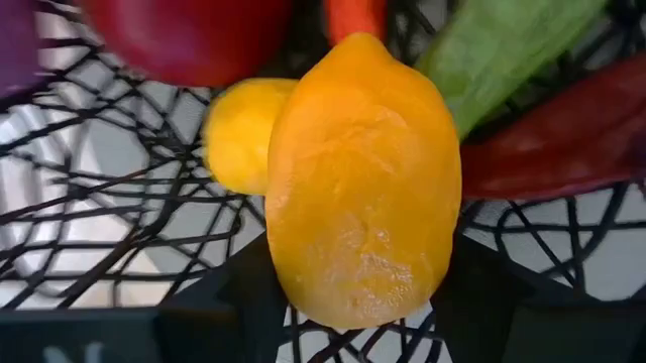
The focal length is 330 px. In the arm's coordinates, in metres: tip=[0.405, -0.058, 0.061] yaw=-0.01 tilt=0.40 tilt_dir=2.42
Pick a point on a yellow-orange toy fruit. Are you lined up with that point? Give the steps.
Yellow-orange toy fruit: pixel (359, 192)
Where the gripper would land: (352, 235)
Error right in the picture ≈ 0.010 m
Error up in the picture ≈ 0.020 m
Picture right, in the arm's axes = (cos(yaw), sin(yaw)) = (cos(-0.01), sin(-0.01)) = (1.000, -0.010)
Picture up, in the arm's axes = (-sin(yaw), cos(yaw)) = (0.010, 1.000)
Move = error right × picture right + error up × picture up = 0.010 × (1.000, -0.010) + 0.020 × (0.010, 1.000) = (0.010, 0.020) m
Target = tip + move = (0.405, -0.058) + (0.010, 0.020) = (0.415, -0.038) m
Length of the move = √(0.010² + 0.020²) = 0.022 m
Lined up (within 0.02 m)? 0.022 ≥ 0.02, so no
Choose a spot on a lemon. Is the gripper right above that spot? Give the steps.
Lemon: pixel (237, 131)
Where the gripper would land: (352, 235)
Error right in the picture ≈ -0.045 m
Error up in the picture ≈ 0.035 m
Picture right, in the arm's axes = (cos(yaw), sin(yaw)) = (cos(-0.01), sin(-0.01)) = (1.000, -0.010)
Picture up, in the arm's axes = (-sin(yaw), cos(yaw)) = (0.010, 1.000)
Move = error right × picture right + error up × picture up = -0.045 × (1.000, -0.010) + 0.035 × (0.010, 1.000) = (-0.045, 0.035) m
Target = tip + move = (0.405, -0.058) + (-0.045, 0.035) = (0.360, -0.023) m
Length of the move = √((-0.045)² + 0.035²) = 0.057 m
Lined up (within 0.02 m)? 0.057 ≥ 0.02, so no
